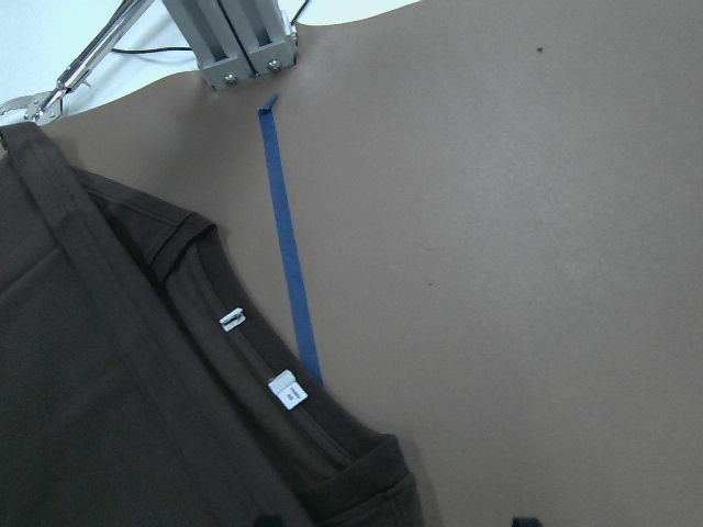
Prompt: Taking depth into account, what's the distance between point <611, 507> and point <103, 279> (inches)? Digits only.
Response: 12.0

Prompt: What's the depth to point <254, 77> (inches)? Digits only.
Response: 14.4

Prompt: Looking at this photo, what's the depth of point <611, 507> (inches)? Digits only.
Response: 8.6

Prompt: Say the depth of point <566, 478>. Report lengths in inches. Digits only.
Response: 9.0

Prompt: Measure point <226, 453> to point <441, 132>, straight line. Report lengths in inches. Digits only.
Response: 8.8

